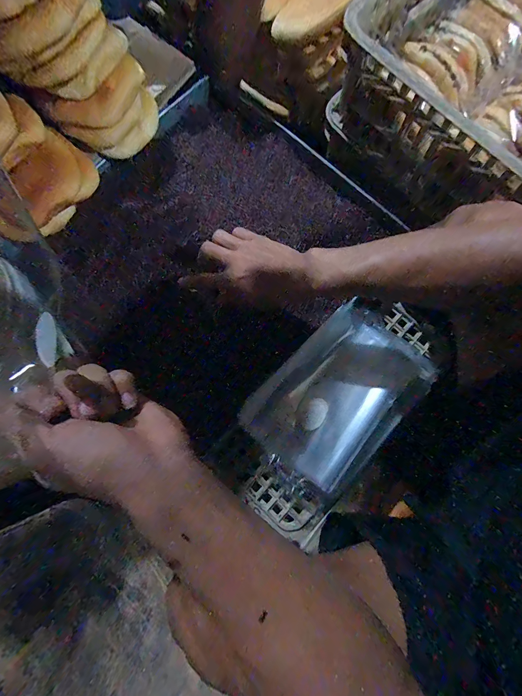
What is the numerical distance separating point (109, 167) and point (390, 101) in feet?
1.392

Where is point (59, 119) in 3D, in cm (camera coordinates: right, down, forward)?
(-28.2, -32.1, 43.6)

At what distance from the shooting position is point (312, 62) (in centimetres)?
54.0

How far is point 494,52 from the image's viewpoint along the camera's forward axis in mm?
467

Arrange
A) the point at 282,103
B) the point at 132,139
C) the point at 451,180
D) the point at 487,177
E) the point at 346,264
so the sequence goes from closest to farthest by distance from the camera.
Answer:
1. the point at 346,264
2. the point at 487,177
3. the point at 451,180
4. the point at 132,139
5. the point at 282,103

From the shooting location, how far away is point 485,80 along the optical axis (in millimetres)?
464

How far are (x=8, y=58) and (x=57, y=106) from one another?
0.059 meters

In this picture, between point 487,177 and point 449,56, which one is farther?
point 449,56

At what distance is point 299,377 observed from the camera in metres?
0.432

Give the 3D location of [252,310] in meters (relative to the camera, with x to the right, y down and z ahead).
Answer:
(-0.012, -0.052, 0.429)

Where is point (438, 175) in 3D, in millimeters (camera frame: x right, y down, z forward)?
(251, -244, 439)

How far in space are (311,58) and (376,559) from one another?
2.467ft

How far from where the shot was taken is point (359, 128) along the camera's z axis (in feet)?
1.653

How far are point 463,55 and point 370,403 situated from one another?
53.1 cm

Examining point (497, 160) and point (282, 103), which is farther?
point (282, 103)

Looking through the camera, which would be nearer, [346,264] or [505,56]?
[346,264]

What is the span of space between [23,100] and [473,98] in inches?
24.75

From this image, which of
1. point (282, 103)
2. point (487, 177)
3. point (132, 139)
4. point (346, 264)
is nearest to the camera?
point (346, 264)

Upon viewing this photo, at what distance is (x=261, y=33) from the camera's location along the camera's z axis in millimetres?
543

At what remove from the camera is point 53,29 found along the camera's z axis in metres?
0.365

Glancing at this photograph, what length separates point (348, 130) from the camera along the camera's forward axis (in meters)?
0.520

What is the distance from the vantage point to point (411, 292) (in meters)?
0.349

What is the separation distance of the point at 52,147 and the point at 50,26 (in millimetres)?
126
